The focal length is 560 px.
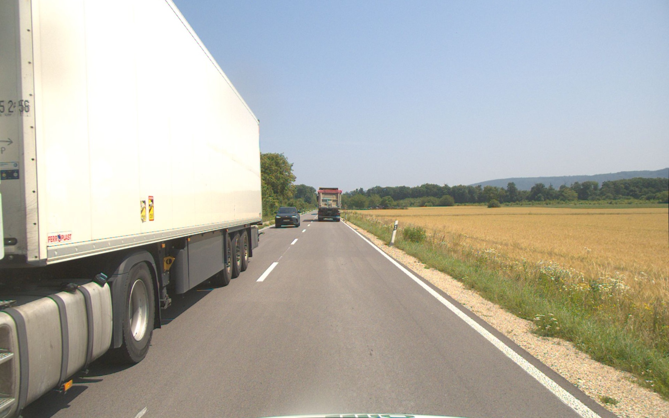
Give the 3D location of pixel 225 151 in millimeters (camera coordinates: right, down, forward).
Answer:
(-2146, -963, 10542)

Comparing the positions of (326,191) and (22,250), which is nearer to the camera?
(22,250)

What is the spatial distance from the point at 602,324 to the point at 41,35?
24.3ft

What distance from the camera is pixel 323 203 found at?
202ft

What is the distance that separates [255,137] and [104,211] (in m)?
10.9

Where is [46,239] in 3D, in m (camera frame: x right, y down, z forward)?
(-1.94, 0.21, 3.73)

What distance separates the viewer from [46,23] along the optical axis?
151 inches

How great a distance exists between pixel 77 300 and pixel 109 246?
0.63m

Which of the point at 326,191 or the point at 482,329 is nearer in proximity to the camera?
the point at 482,329

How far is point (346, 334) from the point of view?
22.6 ft

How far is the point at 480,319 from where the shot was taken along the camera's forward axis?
7820 mm

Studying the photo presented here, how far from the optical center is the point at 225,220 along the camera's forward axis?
10.4 meters

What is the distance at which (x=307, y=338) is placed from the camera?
6.65m

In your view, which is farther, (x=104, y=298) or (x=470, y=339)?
(x=470, y=339)

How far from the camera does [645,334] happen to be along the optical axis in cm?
744

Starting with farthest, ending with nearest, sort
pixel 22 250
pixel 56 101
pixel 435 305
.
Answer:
pixel 435 305, pixel 56 101, pixel 22 250

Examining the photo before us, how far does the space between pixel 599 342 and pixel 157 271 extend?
16.4ft

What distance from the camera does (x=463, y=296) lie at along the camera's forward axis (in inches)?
402

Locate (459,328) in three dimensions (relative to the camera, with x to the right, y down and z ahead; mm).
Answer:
(1564, 1526, 7336)

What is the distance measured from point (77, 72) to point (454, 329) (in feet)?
17.1

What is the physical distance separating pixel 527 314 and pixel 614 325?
4.21 ft

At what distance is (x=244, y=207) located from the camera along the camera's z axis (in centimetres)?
1287

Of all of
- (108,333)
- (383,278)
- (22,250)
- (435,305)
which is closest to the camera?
(22,250)
